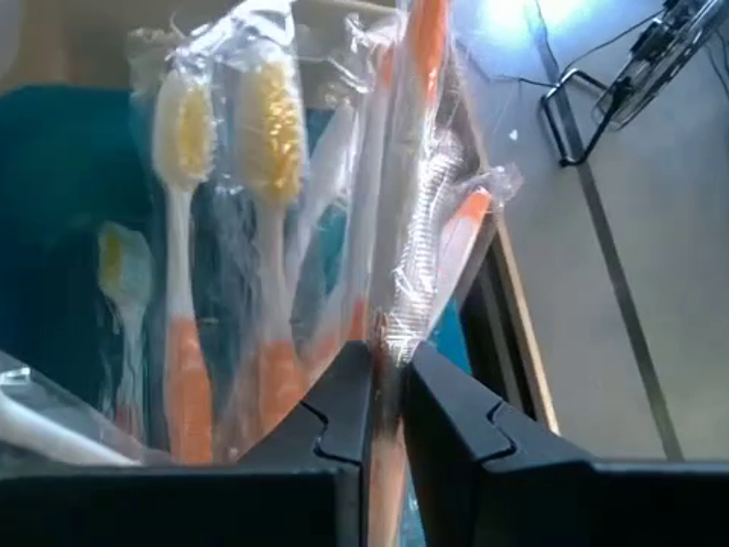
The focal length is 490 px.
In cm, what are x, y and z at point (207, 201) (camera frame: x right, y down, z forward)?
(-4.3, -2.0, 13.1)

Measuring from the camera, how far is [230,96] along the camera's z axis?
0.130 metres

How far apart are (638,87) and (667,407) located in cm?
97.1

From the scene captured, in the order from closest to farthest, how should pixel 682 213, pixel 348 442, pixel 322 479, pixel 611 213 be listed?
pixel 322 479 < pixel 348 442 < pixel 611 213 < pixel 682 213

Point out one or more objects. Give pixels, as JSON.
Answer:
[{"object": "clear-wrapped orange toothbrush", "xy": [426, 91]}]

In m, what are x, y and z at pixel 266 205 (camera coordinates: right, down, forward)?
(-0.026, -0.018, 0.128)

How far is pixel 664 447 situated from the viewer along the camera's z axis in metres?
1.467

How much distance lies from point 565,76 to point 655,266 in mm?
742

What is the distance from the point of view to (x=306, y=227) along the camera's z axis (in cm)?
12.9

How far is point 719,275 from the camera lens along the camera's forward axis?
184.6 cm

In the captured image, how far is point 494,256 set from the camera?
0.243 meters

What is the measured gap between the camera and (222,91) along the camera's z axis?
0.131 m

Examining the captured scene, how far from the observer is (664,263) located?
1729 mm

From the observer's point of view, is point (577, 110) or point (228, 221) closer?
point (228, 221)

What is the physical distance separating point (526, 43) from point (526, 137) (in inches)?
16.80

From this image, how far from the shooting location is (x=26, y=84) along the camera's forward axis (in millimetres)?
178

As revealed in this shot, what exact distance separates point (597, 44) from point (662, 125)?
16.37 inches

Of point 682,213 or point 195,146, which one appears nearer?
point 195,146
